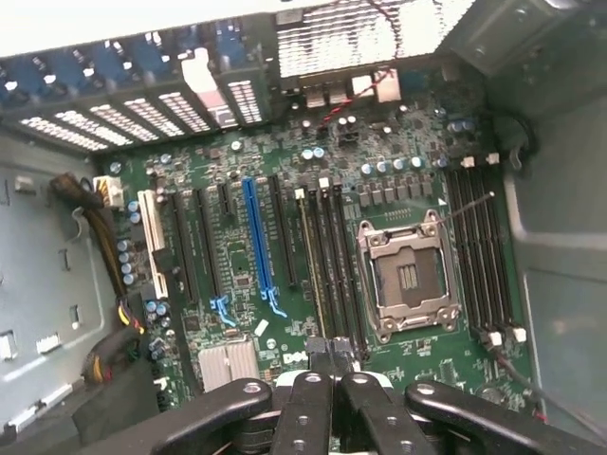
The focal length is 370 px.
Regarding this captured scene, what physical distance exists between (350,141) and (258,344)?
0.184 m

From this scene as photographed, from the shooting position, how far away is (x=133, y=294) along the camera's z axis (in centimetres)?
29.7

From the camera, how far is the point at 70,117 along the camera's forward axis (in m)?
0.216

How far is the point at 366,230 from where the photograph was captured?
308 millimetres

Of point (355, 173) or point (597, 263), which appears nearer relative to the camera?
point (597, 263)

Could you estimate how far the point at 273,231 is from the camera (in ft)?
1.007

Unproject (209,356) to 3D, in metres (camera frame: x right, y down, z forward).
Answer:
(-0.075, 0.101, 0.301)

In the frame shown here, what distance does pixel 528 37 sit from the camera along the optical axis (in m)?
0.209

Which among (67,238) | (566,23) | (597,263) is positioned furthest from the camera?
(67,238)

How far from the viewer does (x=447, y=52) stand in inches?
10.71

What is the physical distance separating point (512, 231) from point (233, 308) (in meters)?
0.241

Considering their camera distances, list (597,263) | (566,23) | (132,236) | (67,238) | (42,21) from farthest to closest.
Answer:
(132,236)
(67,238)
(597,263)
(566,23)
(42,21)

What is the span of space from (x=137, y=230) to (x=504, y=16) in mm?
289

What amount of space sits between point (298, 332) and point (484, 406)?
0.225 metres

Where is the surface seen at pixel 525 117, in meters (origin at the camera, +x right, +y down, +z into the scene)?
(0.164, -0.085, 0.272)

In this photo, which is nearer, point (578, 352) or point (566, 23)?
point (566, 23)

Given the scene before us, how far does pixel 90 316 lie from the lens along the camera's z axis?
0.265 m

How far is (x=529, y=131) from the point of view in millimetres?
266

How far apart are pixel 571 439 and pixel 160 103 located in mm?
235

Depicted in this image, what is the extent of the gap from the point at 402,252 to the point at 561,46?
17.0 centimetres

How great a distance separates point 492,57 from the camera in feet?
0.781

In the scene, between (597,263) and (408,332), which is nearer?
(597,263)

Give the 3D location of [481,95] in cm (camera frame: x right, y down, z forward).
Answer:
(14.9, -11.4, 30.9)
